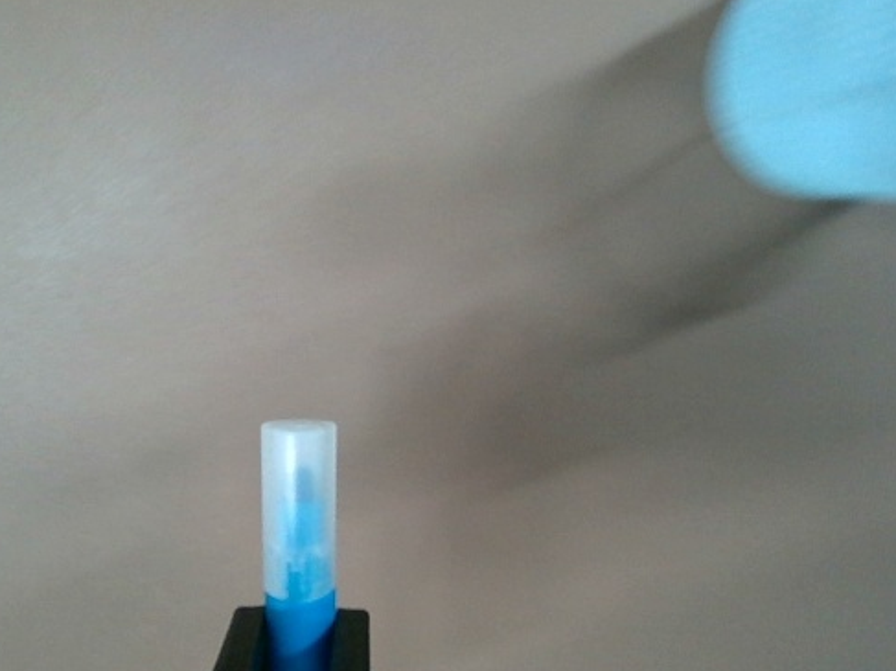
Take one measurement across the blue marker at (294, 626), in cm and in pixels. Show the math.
Real span ≈ 1.2 cm
Edge pixels: (269, 626), (330, 626)
Span in the image = 330 - 269 = 61 px
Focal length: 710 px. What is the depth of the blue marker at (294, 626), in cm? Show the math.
Distance from the camera = focal length * real span / span in the image = 710 * 1.2 / 61 = 14.0 cm
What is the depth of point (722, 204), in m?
0.23
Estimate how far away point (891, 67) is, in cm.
21.0
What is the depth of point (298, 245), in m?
0.24
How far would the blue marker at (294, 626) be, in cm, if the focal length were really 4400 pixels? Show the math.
Distance from the camera = focal length * real span / span in the image = 4400 * 1.2 / 61 = 86.6 cm
